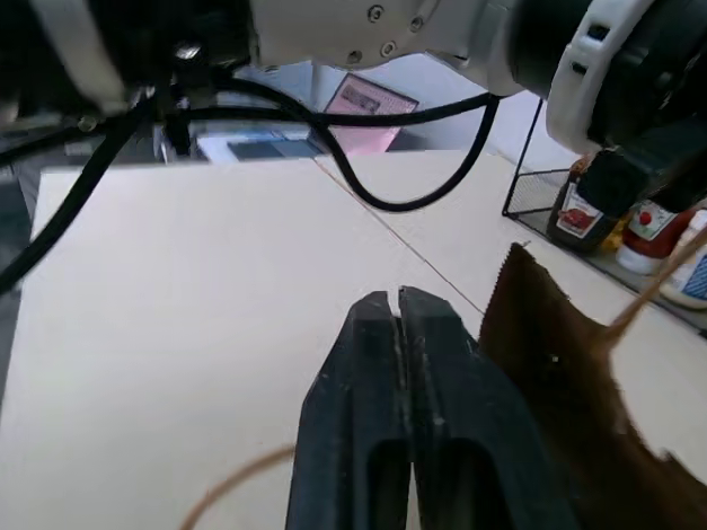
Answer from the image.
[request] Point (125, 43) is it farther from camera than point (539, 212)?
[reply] No
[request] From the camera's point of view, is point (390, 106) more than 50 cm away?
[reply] Yes
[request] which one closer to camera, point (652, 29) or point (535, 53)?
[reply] point (652, 29)
